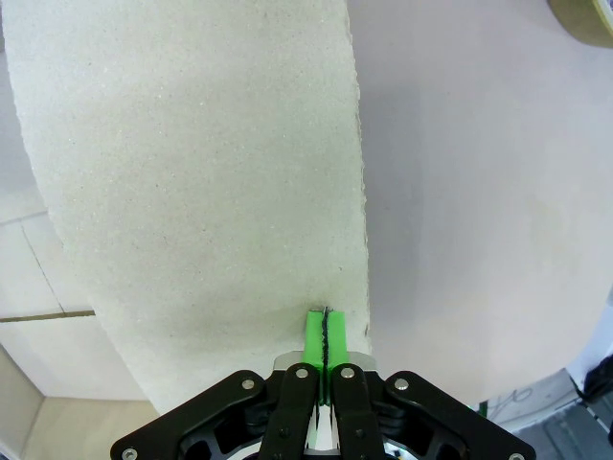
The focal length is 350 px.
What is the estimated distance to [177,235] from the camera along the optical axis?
0.113 metres

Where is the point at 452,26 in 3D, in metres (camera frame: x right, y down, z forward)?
(0.091, -0.132, 0.176)

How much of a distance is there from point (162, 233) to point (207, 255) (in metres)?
0.018

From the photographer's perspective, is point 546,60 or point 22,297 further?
point 22,297

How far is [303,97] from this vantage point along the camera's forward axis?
0.326 feet

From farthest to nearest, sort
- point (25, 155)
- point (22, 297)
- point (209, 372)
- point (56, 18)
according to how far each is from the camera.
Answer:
1. point (22, 297)
2. point (25, 155)
3. point (209, 372)
4. point (56, 18)

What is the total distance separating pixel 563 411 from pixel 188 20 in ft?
13.018

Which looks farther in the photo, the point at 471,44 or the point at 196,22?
the point at 471,44

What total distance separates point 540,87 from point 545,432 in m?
3.559

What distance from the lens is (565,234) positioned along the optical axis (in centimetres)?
26.2

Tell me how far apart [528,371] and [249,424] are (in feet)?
1.370

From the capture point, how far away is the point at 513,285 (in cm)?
28.1

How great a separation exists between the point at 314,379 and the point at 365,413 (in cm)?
2.0

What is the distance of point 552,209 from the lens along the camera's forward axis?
24.7cm

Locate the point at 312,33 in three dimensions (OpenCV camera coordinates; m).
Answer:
(0.002, -0.060, 0.090)

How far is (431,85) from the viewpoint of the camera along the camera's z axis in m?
0.194

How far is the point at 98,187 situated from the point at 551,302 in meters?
0.395

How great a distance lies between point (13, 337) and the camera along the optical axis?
254 mm

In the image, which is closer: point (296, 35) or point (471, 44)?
point (296, 35)

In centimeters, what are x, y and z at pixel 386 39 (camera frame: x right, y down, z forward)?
(4.7, -11.7, 17.9)

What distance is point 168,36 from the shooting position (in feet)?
0.278

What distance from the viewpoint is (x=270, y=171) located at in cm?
10.8

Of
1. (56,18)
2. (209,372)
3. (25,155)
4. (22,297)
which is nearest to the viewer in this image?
(56,18)
